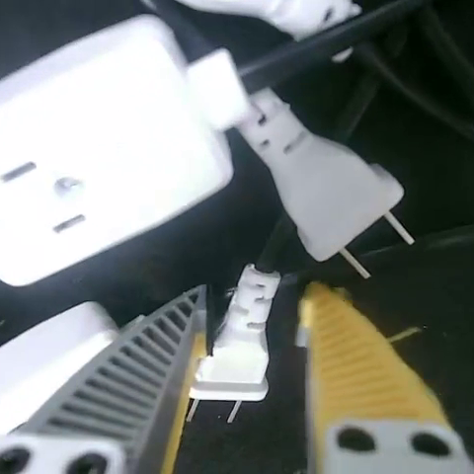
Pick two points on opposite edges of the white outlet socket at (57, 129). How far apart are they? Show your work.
Physical size ≈ 3.3 cm
Opposite edges: (26, 68), (114, 243)
Size in the image = sqrt((114 - 26)^2 + (243 - 68)^2) = 196 px
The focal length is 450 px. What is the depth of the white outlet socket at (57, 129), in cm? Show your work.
Distance = focal length * physical size / size in the image = 450 * 3.3 / 196 = 7.6 cm
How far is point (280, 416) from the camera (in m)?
0.158
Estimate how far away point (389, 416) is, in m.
0.081
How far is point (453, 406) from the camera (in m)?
0.166
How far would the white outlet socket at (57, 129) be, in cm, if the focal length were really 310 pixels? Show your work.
Distance = focal length * physical size / size in the image = 310 * 3.3 / 196 = 5.2 cm
